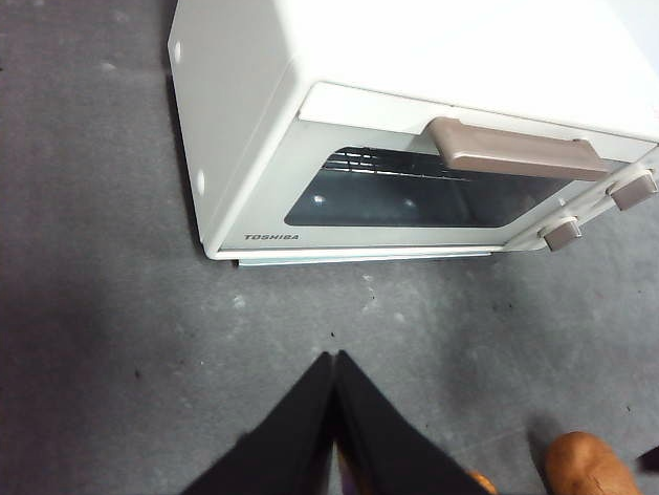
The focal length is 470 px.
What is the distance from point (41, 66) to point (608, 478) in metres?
0.552

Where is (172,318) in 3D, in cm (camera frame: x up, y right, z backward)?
(-4.9, -10.9, -33.3)

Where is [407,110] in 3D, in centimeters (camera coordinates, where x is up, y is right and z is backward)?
(6.8, 3.9, -23.7)

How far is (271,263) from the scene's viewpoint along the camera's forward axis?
1.226ft

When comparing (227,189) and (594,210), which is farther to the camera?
(594,210)

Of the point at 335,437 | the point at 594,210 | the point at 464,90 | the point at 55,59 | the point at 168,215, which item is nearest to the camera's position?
the point at 335,437

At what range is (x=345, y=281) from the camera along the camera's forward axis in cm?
41.5

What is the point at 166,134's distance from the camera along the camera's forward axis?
40.8 centimetres

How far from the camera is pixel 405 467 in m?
0.070

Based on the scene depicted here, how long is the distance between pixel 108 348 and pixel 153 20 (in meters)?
0.331

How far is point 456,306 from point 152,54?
1.221ft

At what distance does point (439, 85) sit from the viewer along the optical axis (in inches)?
9.12

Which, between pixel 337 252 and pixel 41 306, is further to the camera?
pixel 337 252

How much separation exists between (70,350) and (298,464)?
269 mm

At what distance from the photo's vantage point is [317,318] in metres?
0.385

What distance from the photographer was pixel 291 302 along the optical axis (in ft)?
1.250

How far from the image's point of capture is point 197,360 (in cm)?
32.6

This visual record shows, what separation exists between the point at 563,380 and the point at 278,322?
0.992ft

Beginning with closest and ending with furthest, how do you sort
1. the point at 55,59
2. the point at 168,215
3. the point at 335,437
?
the point at 335,437, the point at 168,215, the point at 55,59

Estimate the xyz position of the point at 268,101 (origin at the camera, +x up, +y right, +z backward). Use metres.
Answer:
(0.071, -0.030, -0.234)

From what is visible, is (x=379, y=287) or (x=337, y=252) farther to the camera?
(x=379, y=287)

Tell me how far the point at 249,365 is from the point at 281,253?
0.085 meters

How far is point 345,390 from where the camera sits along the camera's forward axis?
0.097m
